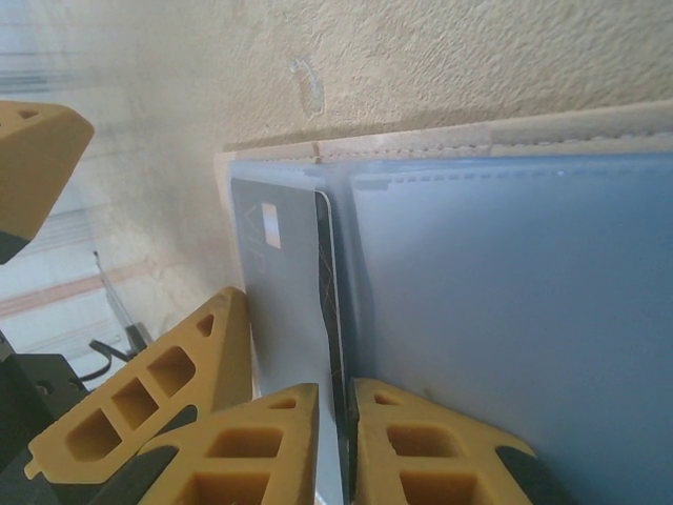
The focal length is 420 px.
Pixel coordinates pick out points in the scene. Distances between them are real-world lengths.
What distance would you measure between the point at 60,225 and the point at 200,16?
1.984 feet

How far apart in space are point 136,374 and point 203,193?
79 millimetres

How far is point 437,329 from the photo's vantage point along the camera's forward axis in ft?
0.242

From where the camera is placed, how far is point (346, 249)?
0.088 meters

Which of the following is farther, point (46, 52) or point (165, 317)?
point (46, 52)

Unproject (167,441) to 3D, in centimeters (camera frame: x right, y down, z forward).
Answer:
(-2.7, 3.1, 6.6)

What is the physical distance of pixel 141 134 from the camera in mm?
214

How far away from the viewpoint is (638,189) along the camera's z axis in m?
0.045

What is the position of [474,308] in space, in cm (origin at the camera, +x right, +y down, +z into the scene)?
(2.3, 0.9, 6.6)

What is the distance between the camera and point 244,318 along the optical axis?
13.1cm

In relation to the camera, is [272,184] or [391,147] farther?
[272,184]

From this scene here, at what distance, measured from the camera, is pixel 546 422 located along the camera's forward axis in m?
0.062

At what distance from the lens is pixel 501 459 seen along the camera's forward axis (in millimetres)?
61

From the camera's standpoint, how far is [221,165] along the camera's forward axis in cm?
14.2

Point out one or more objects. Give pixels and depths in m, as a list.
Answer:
- dark grey credit card (286, 284): 0.109 m

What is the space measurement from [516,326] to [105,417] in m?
0.101

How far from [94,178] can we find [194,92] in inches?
12.73

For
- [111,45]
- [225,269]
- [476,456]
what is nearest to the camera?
[476,456]
